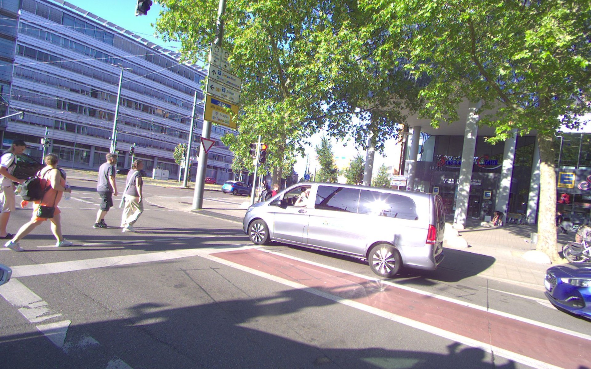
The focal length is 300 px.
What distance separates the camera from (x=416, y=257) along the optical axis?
6121 millimetres

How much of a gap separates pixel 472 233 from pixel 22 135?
63.3 m

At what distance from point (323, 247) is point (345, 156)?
4311 centimetres

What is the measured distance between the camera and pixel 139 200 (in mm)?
7493

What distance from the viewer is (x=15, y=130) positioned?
1822 inches

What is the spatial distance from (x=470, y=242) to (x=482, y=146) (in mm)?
34221

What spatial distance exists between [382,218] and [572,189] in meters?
35.7

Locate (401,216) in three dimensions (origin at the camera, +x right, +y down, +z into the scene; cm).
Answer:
(218, 47, 633)

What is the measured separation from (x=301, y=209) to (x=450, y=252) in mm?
6026

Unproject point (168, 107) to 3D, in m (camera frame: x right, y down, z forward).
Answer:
(-27.49, -17.69, 65.08)

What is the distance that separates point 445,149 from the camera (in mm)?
39576

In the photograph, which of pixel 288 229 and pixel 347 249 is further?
pixel 288 229

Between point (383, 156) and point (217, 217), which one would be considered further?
point (383, 156)

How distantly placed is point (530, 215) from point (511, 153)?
898cm

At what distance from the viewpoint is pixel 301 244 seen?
7.52 metres

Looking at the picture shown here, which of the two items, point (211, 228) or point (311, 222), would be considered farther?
point (211, 228)

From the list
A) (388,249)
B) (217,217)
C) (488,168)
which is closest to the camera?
(388,249)

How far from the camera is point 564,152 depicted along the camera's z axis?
36121mm

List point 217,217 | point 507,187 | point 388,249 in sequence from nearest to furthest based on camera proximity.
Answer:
1. point 388,249
2. point 217,217
3. point 507,187

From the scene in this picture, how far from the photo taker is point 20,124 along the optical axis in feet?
153

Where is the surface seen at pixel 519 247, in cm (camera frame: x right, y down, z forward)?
(1109, 260, 1511)

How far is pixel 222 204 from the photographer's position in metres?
19.6

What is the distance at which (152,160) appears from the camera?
6454 cm
